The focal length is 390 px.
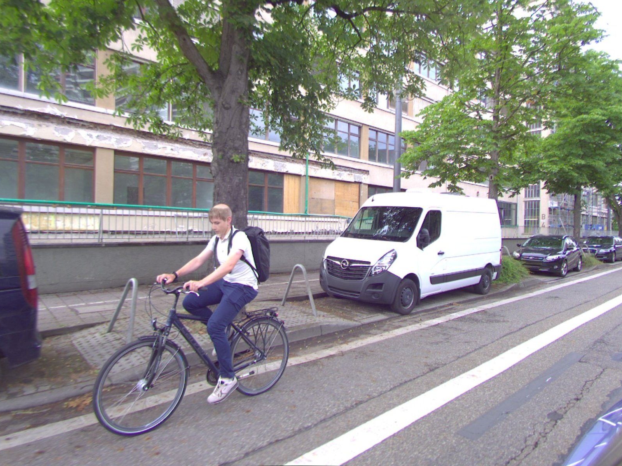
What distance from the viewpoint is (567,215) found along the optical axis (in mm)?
50548

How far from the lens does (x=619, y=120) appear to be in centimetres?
1761

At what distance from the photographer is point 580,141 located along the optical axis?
2079cm

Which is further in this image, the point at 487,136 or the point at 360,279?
the point at 487,136

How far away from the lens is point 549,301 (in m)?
8.65

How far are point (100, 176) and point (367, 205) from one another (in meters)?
12.8

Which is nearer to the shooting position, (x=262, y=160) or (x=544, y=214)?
(x=262, y=160)

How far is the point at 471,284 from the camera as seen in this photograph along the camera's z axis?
9.96m

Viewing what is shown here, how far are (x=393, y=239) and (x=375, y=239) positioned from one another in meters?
0.36

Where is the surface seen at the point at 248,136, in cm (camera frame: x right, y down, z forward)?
(-94, -139, 573)

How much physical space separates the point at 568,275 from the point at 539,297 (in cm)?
650

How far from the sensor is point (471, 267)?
9261 millimetres

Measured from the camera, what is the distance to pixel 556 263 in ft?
46.8

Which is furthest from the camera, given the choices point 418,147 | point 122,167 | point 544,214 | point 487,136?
point 544,214

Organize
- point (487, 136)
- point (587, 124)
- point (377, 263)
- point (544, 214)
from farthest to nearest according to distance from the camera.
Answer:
point (544, 214) → point (587, 124) → point (487, 136) → point (377, 263)

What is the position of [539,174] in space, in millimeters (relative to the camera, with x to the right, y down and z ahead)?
(10308, -2565, 17710)

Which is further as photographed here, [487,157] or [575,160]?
[575,160]

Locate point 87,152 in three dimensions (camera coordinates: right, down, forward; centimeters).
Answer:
(-985, -344, 1672)

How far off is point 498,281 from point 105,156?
52.0ft

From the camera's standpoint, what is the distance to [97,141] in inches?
641

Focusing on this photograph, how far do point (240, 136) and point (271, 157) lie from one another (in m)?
17.3

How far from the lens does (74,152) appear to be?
654 inches

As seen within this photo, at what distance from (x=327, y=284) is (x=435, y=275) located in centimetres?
230
